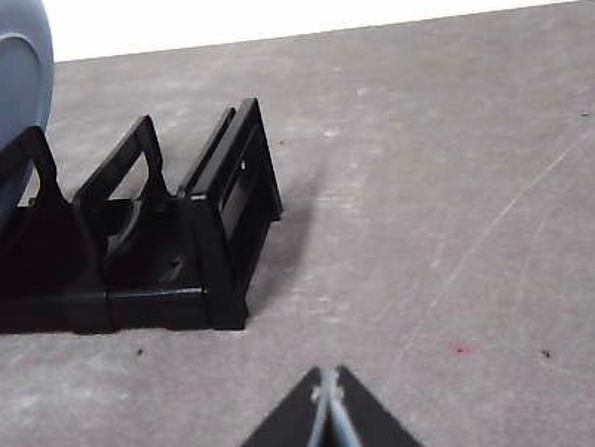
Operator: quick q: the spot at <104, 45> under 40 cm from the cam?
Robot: no
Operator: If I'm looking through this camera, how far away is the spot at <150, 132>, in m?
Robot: 0.407 m
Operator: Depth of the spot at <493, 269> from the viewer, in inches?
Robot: 13.4 in
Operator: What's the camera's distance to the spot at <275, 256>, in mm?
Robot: 392 mm
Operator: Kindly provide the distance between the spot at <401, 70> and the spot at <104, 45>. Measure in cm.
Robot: 39.0 cm
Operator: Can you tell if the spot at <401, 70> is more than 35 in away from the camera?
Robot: no
